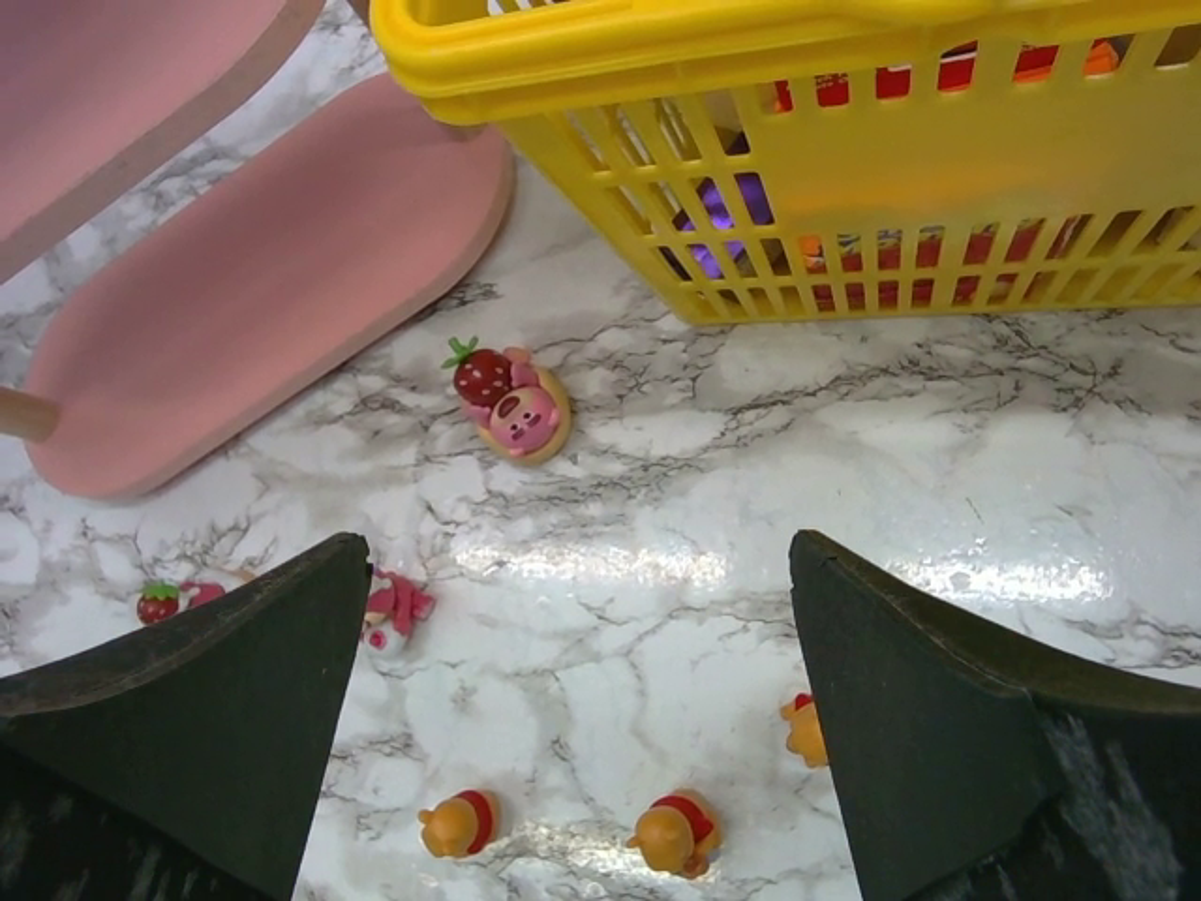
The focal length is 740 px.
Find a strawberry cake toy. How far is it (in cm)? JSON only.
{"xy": [515, 402], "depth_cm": 38.6}
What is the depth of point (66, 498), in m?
0.524
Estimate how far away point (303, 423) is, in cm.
47.5
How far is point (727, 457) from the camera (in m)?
0.384
